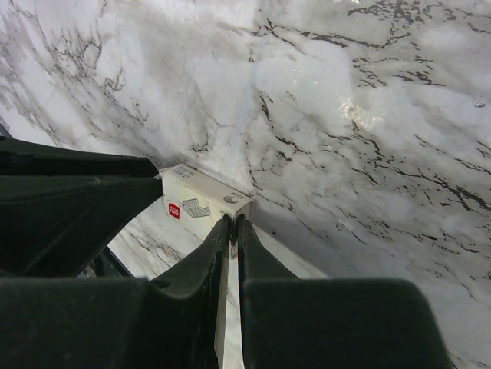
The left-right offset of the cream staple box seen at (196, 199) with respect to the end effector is 20 millimeters to the left.
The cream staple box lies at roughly 156 millimeters from the camera.
